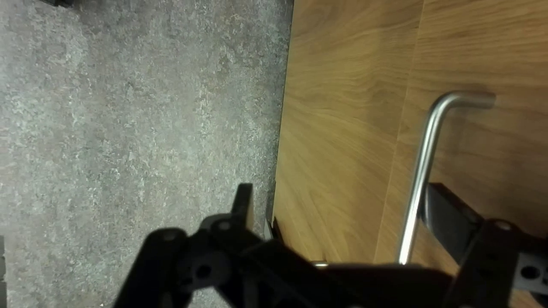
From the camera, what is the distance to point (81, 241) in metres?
0.897

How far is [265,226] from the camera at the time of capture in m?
0.983

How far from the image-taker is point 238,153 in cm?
90.9

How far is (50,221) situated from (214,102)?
22.06 inches

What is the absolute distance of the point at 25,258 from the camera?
2.896 feet

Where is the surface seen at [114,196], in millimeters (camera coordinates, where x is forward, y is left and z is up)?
(877, 448, -119)

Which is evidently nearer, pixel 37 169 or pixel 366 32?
pixel 366 32

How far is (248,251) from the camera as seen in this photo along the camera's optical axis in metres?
0.094

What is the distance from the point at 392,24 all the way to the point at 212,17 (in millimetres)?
616

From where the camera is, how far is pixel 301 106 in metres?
0.660

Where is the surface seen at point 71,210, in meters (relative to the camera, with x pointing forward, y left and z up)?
(0.867, 0.561, -0.154)

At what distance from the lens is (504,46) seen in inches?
6.61

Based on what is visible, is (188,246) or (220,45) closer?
(188,246)

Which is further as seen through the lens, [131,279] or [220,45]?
[220,45]

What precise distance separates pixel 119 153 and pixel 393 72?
77.3cm

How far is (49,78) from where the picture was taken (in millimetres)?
775

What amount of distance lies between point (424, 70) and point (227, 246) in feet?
0.687

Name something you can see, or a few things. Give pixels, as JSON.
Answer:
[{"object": "apparently closed drawer", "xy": [496, 158]}]
